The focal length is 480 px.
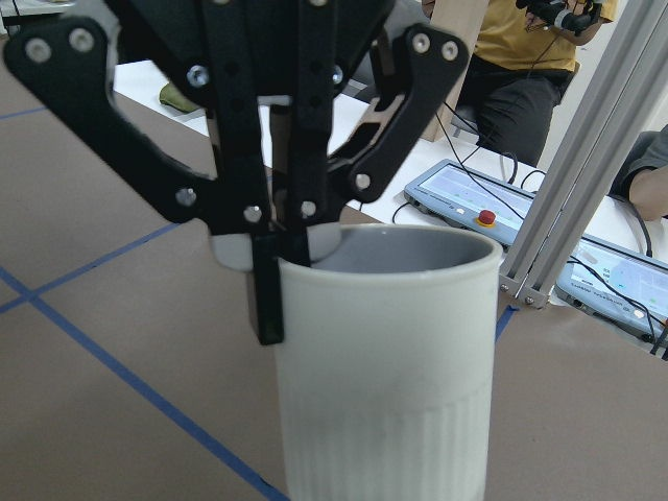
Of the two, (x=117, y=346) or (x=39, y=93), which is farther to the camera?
(x=117, y=346)

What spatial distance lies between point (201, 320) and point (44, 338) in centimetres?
14.1

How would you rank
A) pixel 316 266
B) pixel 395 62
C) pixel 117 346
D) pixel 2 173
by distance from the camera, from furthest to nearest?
pixel 2 173
pixel 117 346
pixel 316 266
pixel 395 62

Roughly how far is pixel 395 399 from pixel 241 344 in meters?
0.34

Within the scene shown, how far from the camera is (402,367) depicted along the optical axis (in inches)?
6.18

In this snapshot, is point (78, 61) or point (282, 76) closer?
point (78, 61)

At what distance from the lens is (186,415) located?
16.02 inches

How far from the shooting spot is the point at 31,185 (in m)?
0.64

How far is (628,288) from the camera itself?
0.81 metres

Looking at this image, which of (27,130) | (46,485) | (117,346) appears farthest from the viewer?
(27,130)

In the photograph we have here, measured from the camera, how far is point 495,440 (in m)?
0.44

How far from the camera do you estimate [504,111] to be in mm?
1409

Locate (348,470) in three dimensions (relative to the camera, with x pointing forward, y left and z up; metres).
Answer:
(0.170, -0.004, -0.078)

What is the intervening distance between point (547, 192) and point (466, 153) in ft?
2.41

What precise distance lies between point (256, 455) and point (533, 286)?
1.256ft

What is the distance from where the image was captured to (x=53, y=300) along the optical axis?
48.5cm

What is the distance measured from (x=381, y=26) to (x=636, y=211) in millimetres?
1138

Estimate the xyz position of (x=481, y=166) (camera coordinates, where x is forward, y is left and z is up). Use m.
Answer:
(1.177, -0.357, 0.201)

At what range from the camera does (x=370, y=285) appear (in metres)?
0.15

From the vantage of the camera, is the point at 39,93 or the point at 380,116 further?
the point at 380,116

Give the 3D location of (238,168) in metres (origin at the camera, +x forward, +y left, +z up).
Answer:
(0.147, 0.030, 0.025)

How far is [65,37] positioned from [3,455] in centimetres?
36.2

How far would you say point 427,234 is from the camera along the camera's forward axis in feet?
0.69
